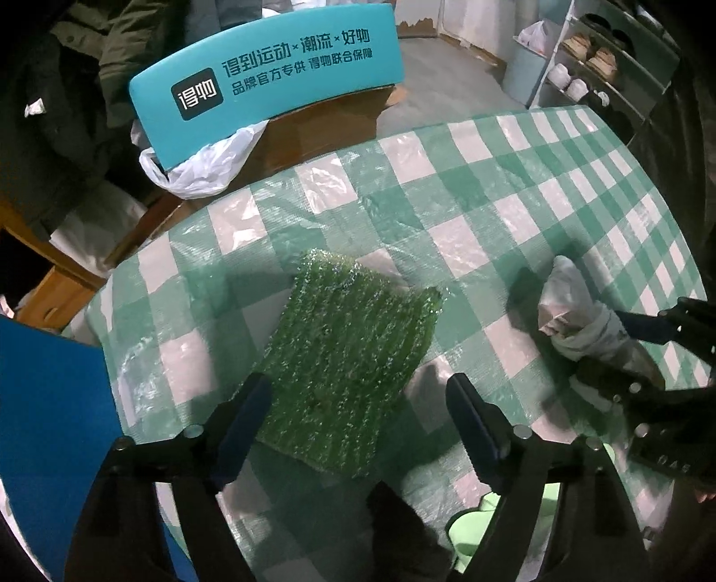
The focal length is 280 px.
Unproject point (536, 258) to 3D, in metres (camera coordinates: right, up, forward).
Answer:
(0.127, 0.030, 0.162)

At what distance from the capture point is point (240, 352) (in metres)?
0.134

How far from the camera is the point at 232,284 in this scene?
0.142 meters

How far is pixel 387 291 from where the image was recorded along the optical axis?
14.4cm

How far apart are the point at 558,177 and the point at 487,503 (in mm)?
262

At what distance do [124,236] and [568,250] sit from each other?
2.527 feet

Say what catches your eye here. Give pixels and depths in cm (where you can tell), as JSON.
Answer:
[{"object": "green-and-white checked tablecloth", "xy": [448, 197], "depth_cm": 16.5}, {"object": "green glittery scouring cloth", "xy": [349, 363], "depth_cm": 13.2}, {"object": "blue board", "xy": [49, 439]}, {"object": "white plastic bag", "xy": [202, 166], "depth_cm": 25.5}]

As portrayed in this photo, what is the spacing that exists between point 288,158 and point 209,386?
34.4 centimetres

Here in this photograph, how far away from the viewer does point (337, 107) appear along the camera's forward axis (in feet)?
1.017

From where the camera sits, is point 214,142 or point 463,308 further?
point 214,142

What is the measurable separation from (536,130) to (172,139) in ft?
1.272

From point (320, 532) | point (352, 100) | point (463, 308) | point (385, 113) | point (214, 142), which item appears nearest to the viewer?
point (320, 532)

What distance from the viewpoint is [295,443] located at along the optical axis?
0.393 feet

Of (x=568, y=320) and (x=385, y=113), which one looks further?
(x=385, y=113)

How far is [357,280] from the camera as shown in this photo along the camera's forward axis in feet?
0.470

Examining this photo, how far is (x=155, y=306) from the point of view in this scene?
5.13 inches

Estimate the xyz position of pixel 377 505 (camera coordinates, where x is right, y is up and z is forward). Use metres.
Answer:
(0.011, -0.106, 0.114)

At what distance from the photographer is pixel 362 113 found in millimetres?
352
